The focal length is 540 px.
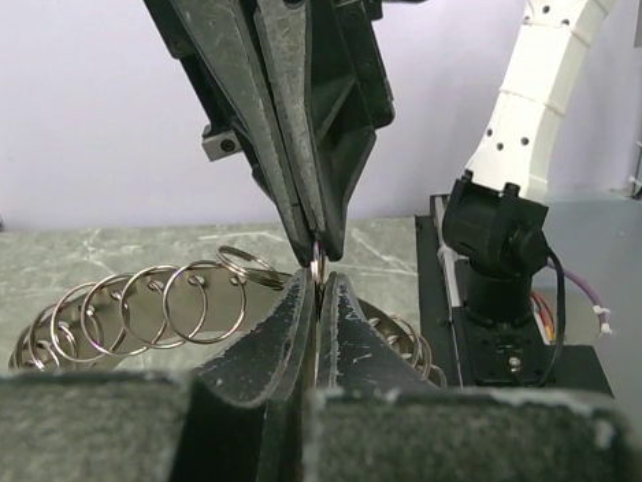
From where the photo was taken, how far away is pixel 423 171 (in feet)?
2.58

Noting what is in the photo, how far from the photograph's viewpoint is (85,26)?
29.07 inches

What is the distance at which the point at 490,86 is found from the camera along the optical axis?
0.71m

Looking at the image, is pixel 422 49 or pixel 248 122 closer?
pixel 248 122

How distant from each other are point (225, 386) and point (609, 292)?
0.58m

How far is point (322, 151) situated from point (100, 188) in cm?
78.5

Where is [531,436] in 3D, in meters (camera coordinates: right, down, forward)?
(0.012, 0.011, 0.031)

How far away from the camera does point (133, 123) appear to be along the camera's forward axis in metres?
0.80

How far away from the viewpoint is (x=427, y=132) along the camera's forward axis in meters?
0.76

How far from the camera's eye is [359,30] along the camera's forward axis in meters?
0.19

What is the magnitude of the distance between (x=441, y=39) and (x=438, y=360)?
423 millimetres

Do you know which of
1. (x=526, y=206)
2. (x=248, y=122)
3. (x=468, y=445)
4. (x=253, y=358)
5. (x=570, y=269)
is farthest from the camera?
(x=570, y=269)

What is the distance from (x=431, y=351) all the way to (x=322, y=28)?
1.315 ft

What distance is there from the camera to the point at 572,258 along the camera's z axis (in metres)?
0.62

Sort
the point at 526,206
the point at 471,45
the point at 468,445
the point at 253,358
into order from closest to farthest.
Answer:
1. the point at 468,445
2. the point at 253,358
3. the point at 526,206
4. the point at 471,45

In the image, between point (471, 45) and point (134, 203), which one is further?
point (134, 203)

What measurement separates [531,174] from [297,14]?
13.38 inches

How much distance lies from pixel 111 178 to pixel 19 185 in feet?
0.53

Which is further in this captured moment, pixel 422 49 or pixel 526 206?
pixel 422 49

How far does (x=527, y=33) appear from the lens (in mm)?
434

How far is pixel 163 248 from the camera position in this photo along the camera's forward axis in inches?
30.06

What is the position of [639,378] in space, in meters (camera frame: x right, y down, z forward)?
(0.277, 0.119, 0.453)

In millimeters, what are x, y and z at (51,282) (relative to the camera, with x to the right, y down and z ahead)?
(-352, 54, 715)
